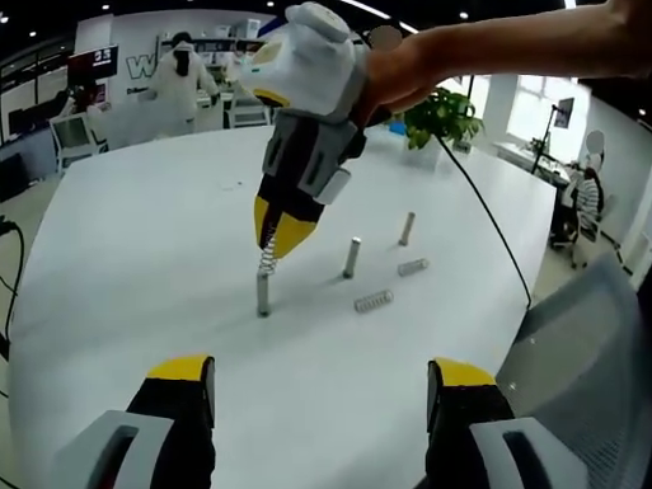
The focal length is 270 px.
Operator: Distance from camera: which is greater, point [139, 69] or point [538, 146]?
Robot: Point [139, 69].
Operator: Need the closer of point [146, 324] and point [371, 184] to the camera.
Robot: Point [146, 324] is nearer.
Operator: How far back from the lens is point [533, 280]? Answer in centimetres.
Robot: The depth is 40.4 cm.
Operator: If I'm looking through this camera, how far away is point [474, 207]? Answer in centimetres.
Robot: I'd estimate 65.1 cm.
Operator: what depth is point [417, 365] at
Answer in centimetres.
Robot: Around 25.4 cm.
